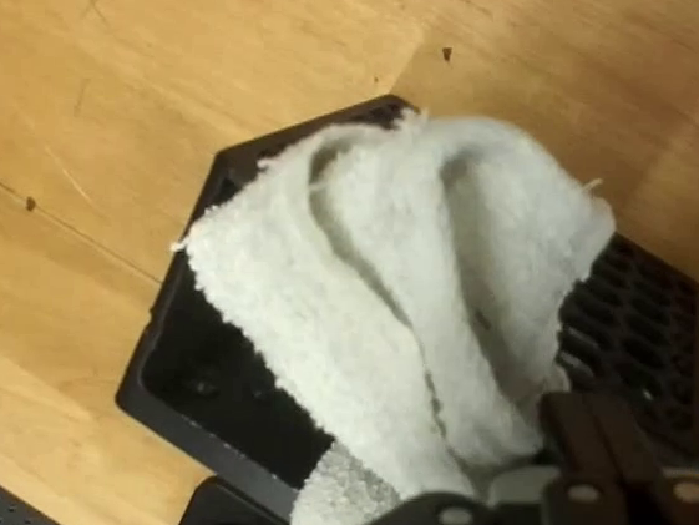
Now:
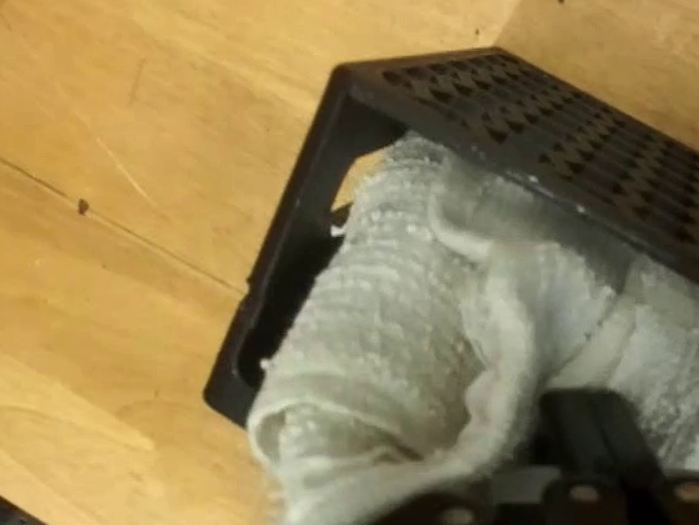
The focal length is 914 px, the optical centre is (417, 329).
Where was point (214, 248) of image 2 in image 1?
[146, 248]
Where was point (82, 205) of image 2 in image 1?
[30, 202]
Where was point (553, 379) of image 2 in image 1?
moved
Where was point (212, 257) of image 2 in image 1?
[145, 256]
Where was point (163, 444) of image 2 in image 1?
[99, 416]
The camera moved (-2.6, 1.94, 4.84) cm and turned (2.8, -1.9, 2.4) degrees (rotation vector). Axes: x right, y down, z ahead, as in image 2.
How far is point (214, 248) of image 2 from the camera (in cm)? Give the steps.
Same point in image 1: (146, 248)
Lens distortion: small
With the camera's turn undone = (146, 248) rotated by (-2.8, 1.9, -2.4) degrees = (177, 304)
Disparity in y = 304 - 248 = 56 px
Pixels from centre = 304 - 329 = -25 px
Depth = (focal length × move down - pixels from centre × move ahead) / disparity = (914 × 1.94 - (-25) × 4.84) / 56 = (1773.16 - (-121)) / 56 = 1894.16 / 56 = 33.8 cm
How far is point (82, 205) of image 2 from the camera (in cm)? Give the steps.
Same point in image 1: (30, 202)
Lens distortion: small
With the camera's turn undone = (30, 202) rotated by (-2.8, 1.9, -2.4) degrees = (63, 264)
Disparity in y = 264 - 205 = 59 px
Pixels from centre = 264 - 329 = -65 px
Depth = (focal length × move down - pixels from centre × move ahead) / disparity = (914 × 1.94 - (-65) × 4.84) / 59 = (1773.16 - (-314.6)) / 59 = 2087.76 / 59 = 35.4 cm
